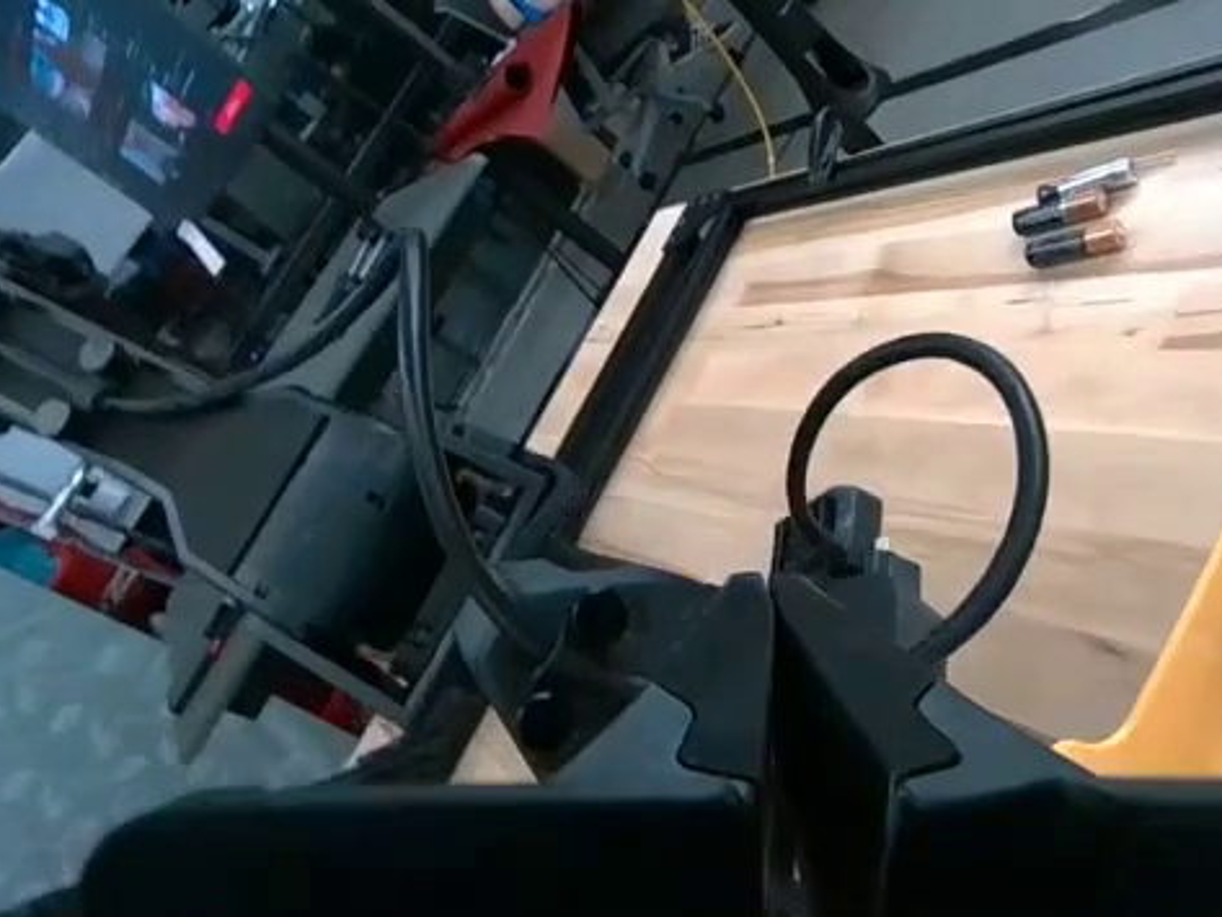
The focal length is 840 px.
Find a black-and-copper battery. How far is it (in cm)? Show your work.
Location: (1081, 244)
Edge pixels: (1026, 256), (1124, 233)
Size in the image = √((1124 - 1026)² + (256 - 233)²) = 101 px
True size ≈ 4.9 cm
Distance from the camera = focal length × true size / size in the image = 840 × 4.9 / 101 = 40.8 cm
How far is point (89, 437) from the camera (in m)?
0.27
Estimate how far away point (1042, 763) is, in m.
0.06
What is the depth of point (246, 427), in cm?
26.2
